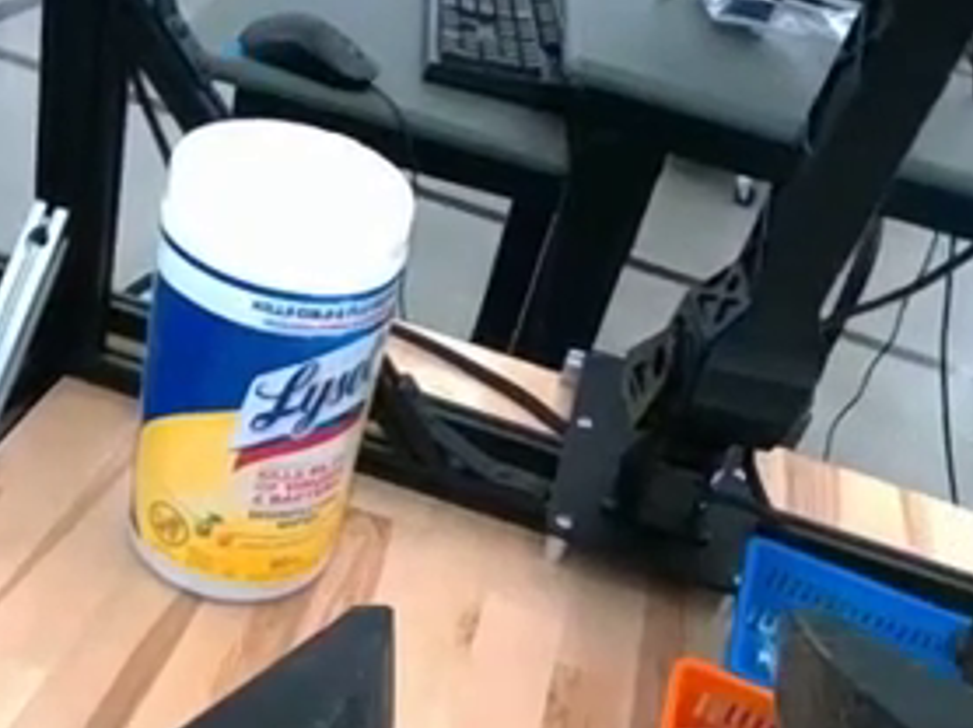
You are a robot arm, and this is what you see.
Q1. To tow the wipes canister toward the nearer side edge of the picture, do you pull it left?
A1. Yes.

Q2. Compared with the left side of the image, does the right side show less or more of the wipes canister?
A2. Less.

